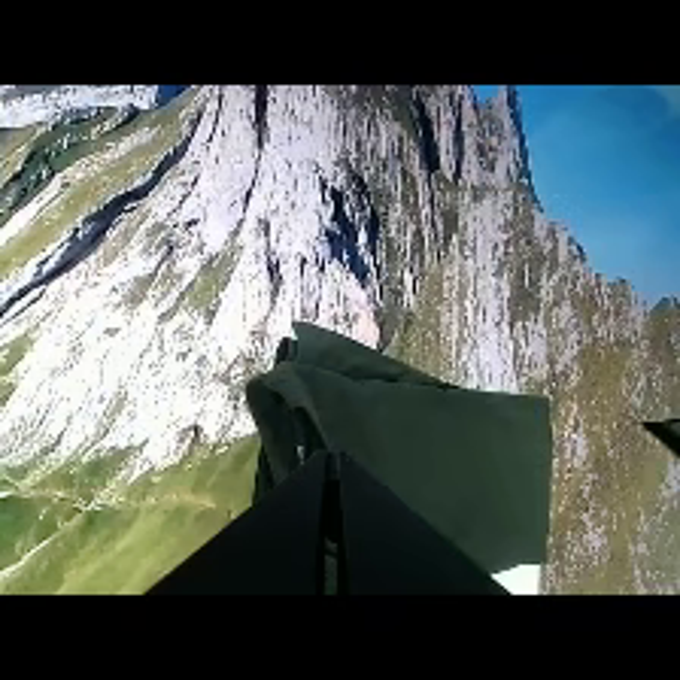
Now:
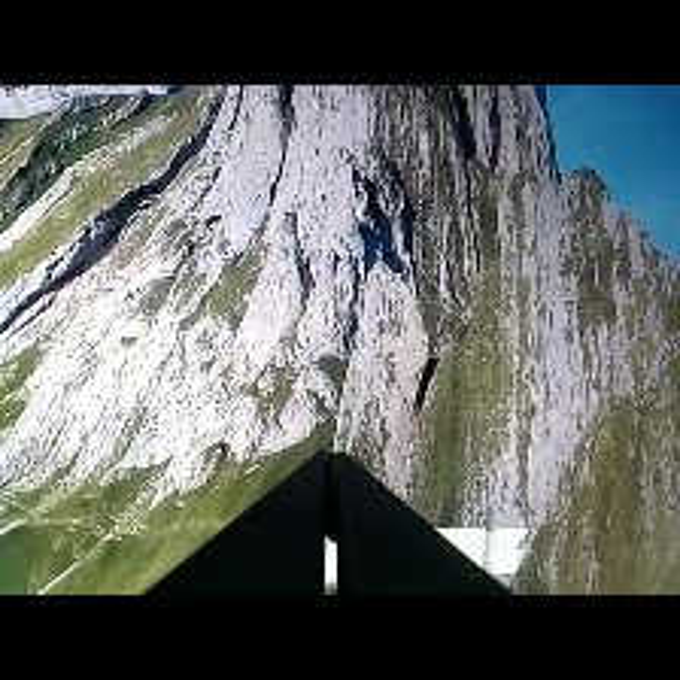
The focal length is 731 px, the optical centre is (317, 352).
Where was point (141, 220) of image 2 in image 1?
[125, 222]
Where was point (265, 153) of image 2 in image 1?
[240, 163]
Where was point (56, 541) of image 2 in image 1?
[41, 511]
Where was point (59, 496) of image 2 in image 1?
[44, 471]
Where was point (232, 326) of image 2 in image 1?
[206, 320]
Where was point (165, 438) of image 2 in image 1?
[143, 420]
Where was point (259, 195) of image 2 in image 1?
[235, 202]
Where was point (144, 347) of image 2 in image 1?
[125, 337]
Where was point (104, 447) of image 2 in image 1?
[87, 427]
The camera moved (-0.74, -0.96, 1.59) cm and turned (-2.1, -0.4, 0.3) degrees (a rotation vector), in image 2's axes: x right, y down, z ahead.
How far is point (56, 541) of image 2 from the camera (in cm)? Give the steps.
Match in image 1: (41, 511)
Lens distortion: small
Without the rotation = (41, 511) rotated by (2.1, 0.4, -0.3) degrees = (50, 484)
Parallax in y = 484 - 541 = -57 px
Pixels from centre = 484 - 352 = 132 px
Depth = (focal length * move down - pixels from centre * move ahead) / parallax = (731 * (-0.96) - 132 * 1.59) / (-57) = (-701.76 - 209.88) / (-57) = -911.64 / (-57) = 16.0 cm
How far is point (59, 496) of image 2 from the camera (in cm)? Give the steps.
Match in image 1: (44, 471)
Lens distortion: small
Without the rotation = (44, 471) rotated by (2.1, 0.4, -0.3) degrees = (52, 445)
Parallax in y = 445 - 496 = -51 px
Pixels from centre = 445 - 352 = 93 px
Depth = (focal length * move down - pixels from centre * move ahead) / parallax = (731 * (-0.96) - 93 * 1.59) / (-51) = (-701.76 - 147.87) / (-51) = -849.63 / (-51) = 16.7 cm
